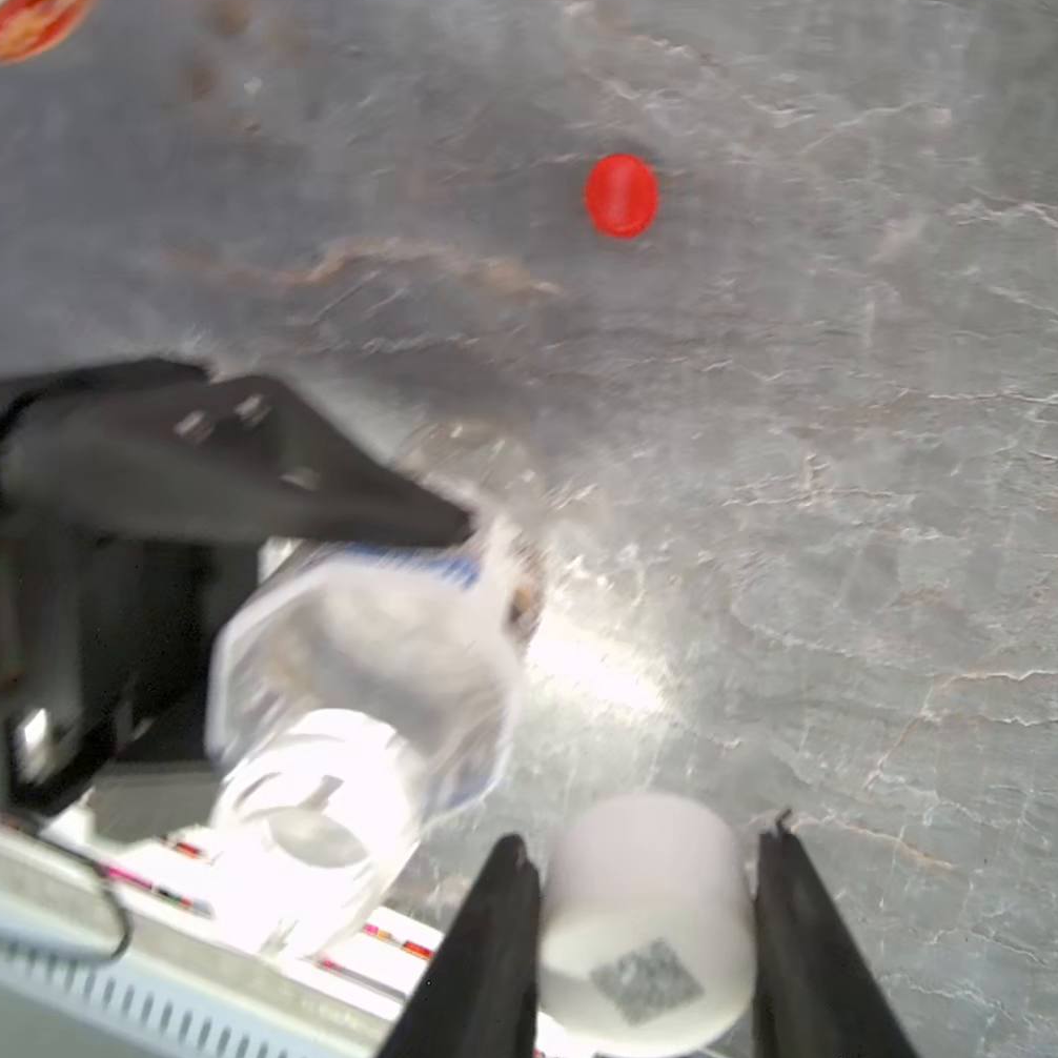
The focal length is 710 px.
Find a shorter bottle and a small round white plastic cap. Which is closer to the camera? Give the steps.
Shorter bottle: at (340, 763), depth ≈ 11.7 cm
Small round white plastic cap: at (648, 951), depth ≈ 8.4 cm
Compare the depths: 8.4 < 11.7
Closer: small round white plastic cap
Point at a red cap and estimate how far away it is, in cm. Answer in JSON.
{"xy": [621, 192], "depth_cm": 28.4}
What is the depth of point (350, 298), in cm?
30.5
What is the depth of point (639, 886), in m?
0.083
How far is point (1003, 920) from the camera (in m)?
0.347
